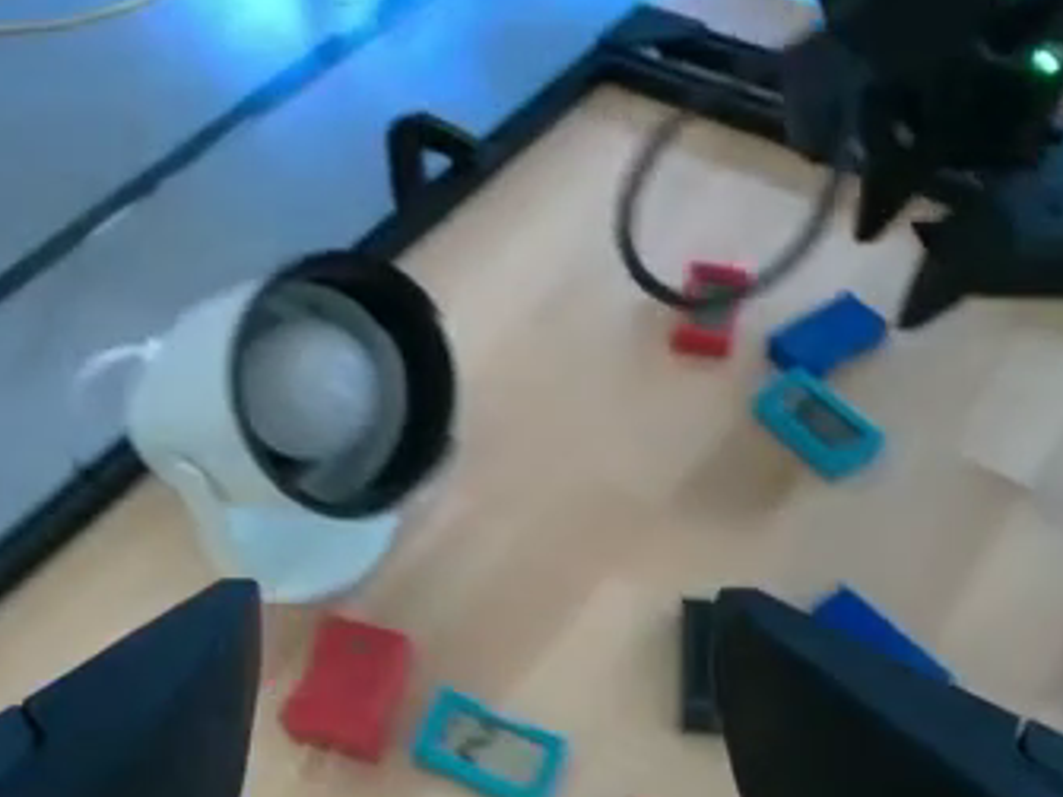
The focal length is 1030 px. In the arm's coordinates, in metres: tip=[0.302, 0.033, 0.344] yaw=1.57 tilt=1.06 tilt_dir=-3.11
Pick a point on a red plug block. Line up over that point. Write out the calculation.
Red plug block: at (337, 712)
Spot straight below the gripper: below the picture
Error right in the picture ≈ -0.052 m
Error up in the picture ≈ 0.154 m
Picture right, in the arm's axes = (cos(yaw), sin(yaw)) = (cos(1.57), sin(1.57)) = (0.001, 1.000)
Picture up, in the arm's axes = (-sin(yaw), cos(yaw)) = (-1.000, 0.001)
Move = error right * picture right + error up * picture up = -0.052 * (0.001, 1.000) + 0.154 * (-1.000, 0.001) = (-0.154, -0.052) m
New position = tip + move = (0.302, 0.033) + (-0.154, -0.052) = (0.148, -0.019) m
Length of the move = sqrt((-0.154)^2 + (-0.052)^2) = 0.163 m
Lined up to begin with (within 0.02 m)? 0.163 >= 0.02, so no
